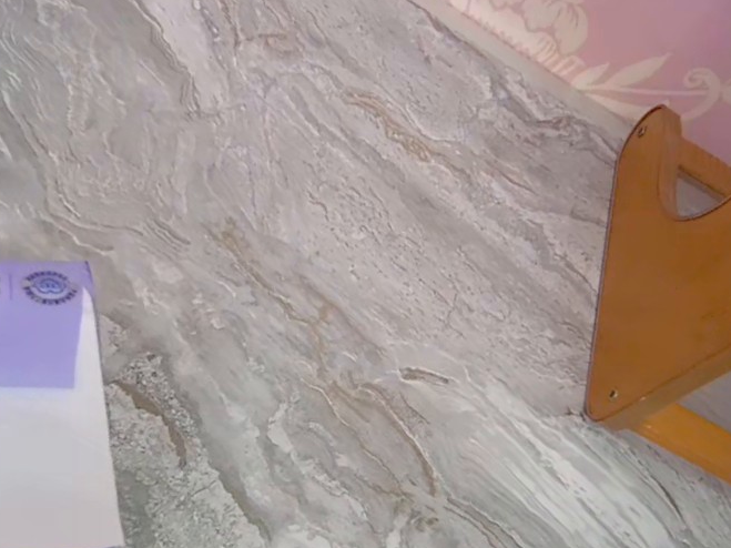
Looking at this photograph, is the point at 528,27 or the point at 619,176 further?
the point at 528,27

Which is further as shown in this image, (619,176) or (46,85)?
(619,176)

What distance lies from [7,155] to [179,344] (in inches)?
3.90

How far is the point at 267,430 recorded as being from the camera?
11.32 inches

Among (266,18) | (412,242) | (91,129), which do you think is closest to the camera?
(91,129)

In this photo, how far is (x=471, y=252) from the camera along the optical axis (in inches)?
14.88

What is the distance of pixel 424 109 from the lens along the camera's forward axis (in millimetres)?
414

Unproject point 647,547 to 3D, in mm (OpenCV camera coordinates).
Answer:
(128, 118, 332)

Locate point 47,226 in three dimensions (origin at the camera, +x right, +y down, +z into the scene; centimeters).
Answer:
(-12.5, -1.6, 29.4)

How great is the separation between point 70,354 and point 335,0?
0.279 meters

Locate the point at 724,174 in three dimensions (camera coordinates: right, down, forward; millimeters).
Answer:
(209, -51, 454)

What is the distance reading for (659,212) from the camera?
0.379 meters

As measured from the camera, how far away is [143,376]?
0.915 feet

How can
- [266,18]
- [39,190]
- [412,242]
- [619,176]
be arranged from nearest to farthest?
[39,190], [412,242], [266,18], [619,176]

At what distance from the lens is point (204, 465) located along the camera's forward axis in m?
0.271

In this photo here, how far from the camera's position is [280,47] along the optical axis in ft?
1.291

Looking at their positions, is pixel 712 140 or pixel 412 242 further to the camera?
pixel 712 140

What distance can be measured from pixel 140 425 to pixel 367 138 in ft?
0.605

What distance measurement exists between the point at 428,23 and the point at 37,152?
236 mm

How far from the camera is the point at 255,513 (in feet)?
0.885

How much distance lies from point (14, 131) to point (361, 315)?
0.159m

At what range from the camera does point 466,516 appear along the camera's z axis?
30.4 cm
